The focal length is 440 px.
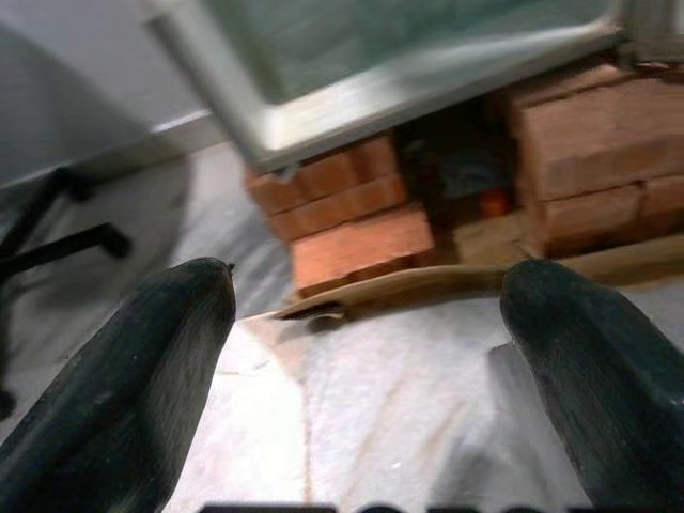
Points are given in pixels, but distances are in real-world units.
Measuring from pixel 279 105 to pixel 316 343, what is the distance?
0.328 meters

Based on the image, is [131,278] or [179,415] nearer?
[179,415]

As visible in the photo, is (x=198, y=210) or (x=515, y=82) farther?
(x=198, y=210)

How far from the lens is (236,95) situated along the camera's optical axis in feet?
1.557

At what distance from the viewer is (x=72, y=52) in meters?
0.836

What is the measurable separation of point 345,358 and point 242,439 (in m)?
0.176

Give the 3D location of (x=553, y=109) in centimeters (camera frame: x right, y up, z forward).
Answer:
(22.1, 15.5, 45.9)

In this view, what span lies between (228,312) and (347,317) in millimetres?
542

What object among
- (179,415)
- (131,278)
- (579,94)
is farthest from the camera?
(131,278)

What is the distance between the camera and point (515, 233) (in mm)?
603

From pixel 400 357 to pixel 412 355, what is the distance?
16 mm

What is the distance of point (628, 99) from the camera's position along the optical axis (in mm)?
429

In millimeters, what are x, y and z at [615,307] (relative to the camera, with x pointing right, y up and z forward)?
(43, -8, 69)

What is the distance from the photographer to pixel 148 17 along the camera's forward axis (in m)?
0.374

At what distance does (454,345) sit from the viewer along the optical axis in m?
0.555

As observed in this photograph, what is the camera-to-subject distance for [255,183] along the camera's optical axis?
563 mm

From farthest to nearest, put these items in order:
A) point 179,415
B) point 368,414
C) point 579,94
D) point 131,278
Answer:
point 131,278
point 368,414
point 579,94
point 179,415

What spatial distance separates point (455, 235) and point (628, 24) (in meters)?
0.314

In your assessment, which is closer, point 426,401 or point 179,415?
point 179,415

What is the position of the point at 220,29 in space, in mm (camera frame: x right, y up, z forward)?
(-132, 244, 467)

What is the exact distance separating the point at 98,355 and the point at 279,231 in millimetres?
588

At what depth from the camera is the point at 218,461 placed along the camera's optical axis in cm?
58.1

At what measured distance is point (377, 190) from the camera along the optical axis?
599 millimetres
